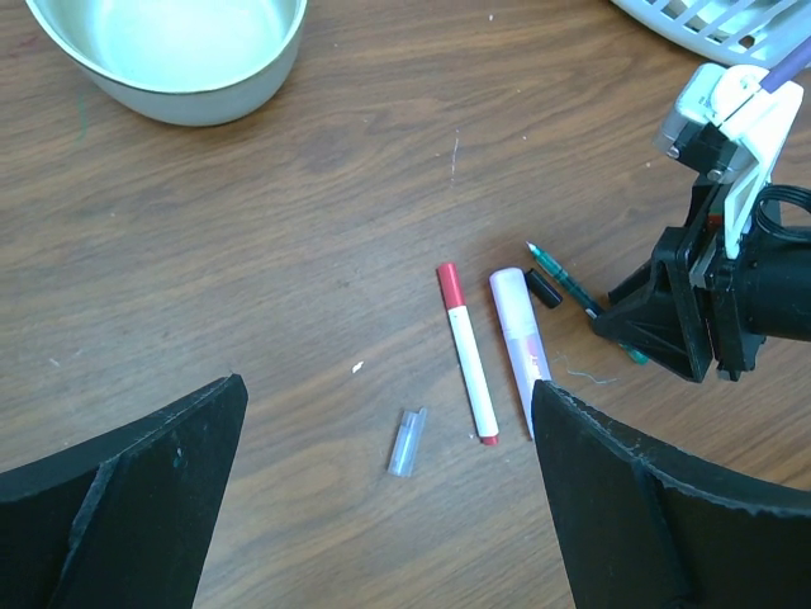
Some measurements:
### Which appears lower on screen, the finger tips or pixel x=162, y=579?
pixel x=162, y=579

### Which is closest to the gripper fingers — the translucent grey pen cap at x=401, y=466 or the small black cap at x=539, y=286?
translucent grey pen cap

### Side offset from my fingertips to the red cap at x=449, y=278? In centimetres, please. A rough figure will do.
right 3

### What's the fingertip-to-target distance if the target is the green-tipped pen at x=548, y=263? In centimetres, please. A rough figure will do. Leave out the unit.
23

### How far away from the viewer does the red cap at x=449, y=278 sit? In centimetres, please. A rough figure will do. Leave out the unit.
33

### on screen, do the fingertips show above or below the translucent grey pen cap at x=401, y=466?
above

